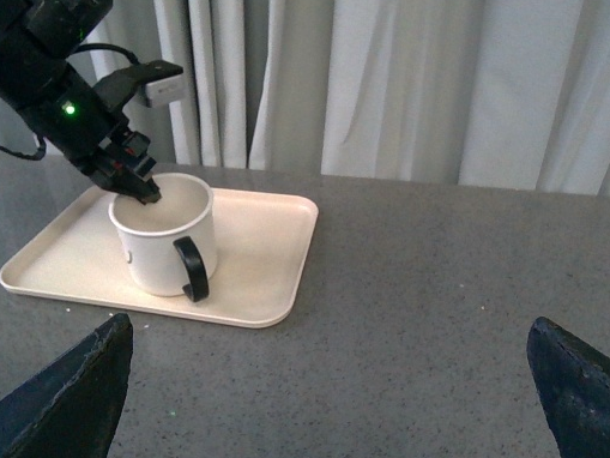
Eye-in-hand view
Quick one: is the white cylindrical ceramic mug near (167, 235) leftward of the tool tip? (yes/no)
Yes.
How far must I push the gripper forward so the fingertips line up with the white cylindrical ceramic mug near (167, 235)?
About 282 millimeters.
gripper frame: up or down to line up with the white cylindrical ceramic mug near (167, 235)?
Down.
